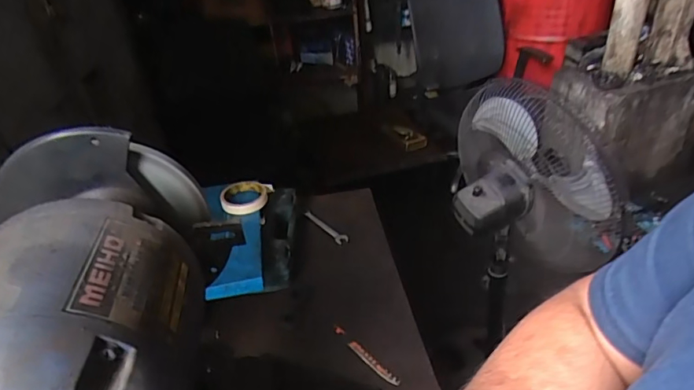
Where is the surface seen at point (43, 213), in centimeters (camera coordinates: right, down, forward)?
(-17.7, 1.1, 28.5)

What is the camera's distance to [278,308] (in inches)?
32.50

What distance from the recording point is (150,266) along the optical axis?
28.0 cm

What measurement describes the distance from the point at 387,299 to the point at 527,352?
21.29 inches

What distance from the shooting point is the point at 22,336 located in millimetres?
210

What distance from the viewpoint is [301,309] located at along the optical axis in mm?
835

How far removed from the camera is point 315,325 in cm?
80.7

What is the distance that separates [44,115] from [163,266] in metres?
1.21

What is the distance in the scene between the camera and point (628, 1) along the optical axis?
1.91 metres

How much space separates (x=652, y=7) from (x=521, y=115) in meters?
1.49

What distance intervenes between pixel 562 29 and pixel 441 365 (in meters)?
1.84

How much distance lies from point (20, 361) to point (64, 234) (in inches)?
3.30

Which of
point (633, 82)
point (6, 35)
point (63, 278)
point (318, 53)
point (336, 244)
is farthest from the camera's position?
point (318, 53)

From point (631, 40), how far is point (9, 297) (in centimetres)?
231.3

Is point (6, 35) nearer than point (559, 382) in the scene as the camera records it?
No

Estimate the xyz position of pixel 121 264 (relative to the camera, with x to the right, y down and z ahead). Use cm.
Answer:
(-12.4, 3.8, 26.6)

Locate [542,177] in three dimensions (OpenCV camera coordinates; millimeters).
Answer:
(453, -40, 1125)

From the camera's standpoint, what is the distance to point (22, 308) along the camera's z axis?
0.727ft

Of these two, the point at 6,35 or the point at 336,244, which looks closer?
the point at 336,244

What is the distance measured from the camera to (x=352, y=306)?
0.85 metres

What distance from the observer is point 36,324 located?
216 mm

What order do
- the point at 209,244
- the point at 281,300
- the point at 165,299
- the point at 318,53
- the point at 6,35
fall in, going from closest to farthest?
the point at 165,299 → the point at 209,244 → the point at 281,300 → the point at 6,35 → the point at 318,53

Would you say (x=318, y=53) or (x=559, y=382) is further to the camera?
(x=318, y=53)
